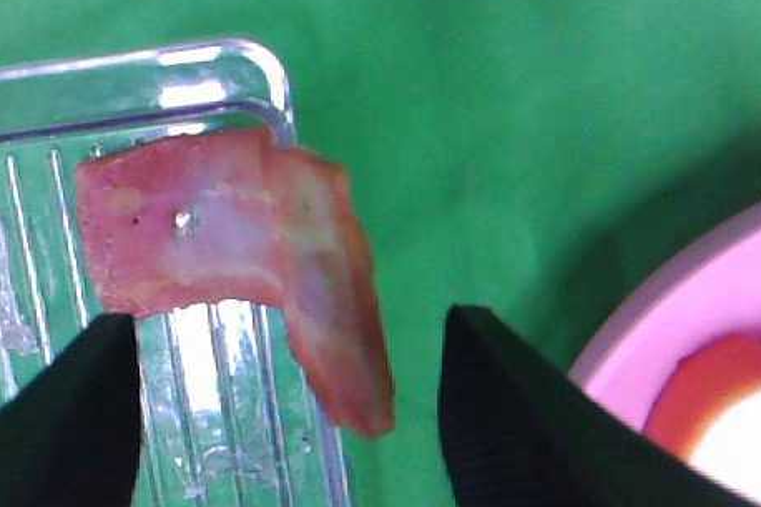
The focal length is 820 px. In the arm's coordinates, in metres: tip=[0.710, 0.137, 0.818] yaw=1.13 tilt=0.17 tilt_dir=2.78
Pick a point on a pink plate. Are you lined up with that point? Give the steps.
Pink plate: pixel (748, 280)
Where the gripper would land: (285, 311)
Error right in the image ≈ 0.108 m
Error up in the image ≈ -0.010 m (measured in the arm's xy plane; from this camera angle, the point appears above the landing spot)
Image right, in the arm's axes = (cos(yaw), sin(yaw)) = (cos(1.13), sin(1.13)) = (0.427, 0.904)
Image up, in the arm's axes = (-sin(yaw), cos(yaw)) = (-0.904, 0.427)
Move = error right × image right + error up × image up = 0.108 × (0.427, 0.904) + (-0.010) × (-0.904, 0.427) = (0.055, 0.093) m
New position = tip + move = (0.710, 0.137) + (0.055, 0.093) = (0.765, 0.230) m
Length of the move = √(0.055² + 0.093²) = 0.108 m
Lined up (within 0.02 m)? 0.108 ≥ 0.02, so no
